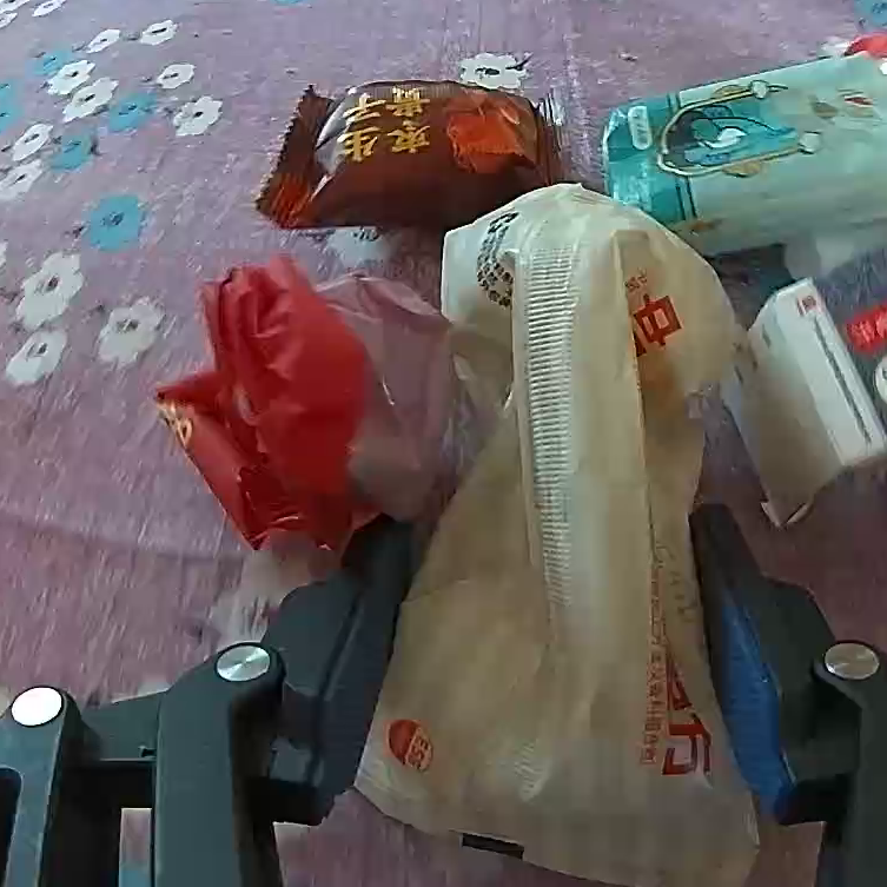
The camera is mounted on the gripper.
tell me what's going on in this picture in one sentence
a black gripper has its jaws either side of a cream plastic bag on a purple floral cloth, with a red crumpled wrapper, a brown packet, a teal pack and a white box around it.
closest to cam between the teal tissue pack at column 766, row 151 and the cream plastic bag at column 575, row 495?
The cream plastic bag.
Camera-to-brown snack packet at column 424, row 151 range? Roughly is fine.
160 mm.
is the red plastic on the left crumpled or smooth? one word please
crumpled
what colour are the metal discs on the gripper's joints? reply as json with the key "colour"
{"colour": "silver"}
